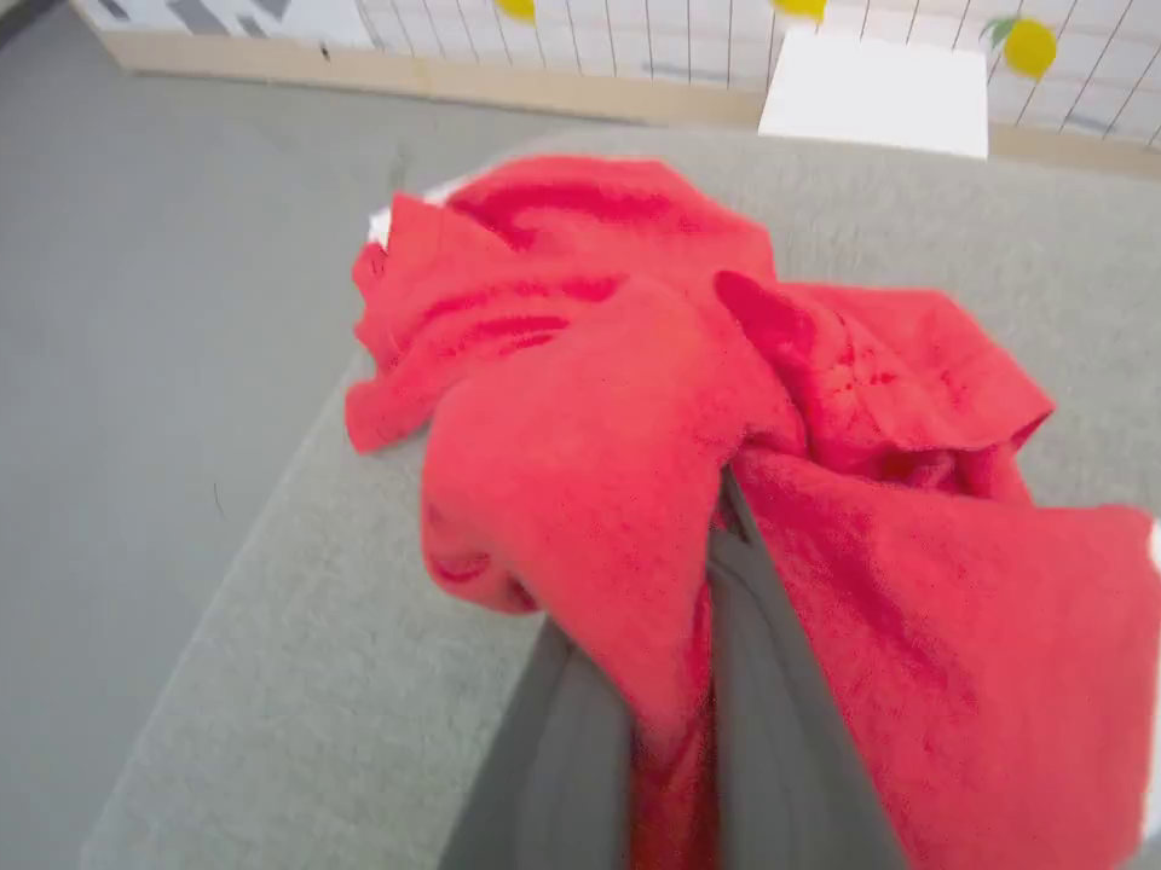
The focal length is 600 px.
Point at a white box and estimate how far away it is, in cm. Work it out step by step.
Location: (877, 91)
Opposite edges: (773, 75), (987, 99)
Size in the image = sqrt((987 - 773)^2 + (99 - 75)^2) = 215 px
Physical size: about 22.4 cm
Distance = focal length * physical size / size in the image = 600 * 22.4 / 215 = 62.5 cm
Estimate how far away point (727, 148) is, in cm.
28.3
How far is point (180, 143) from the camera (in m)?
0.955
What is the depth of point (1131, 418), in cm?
18.7
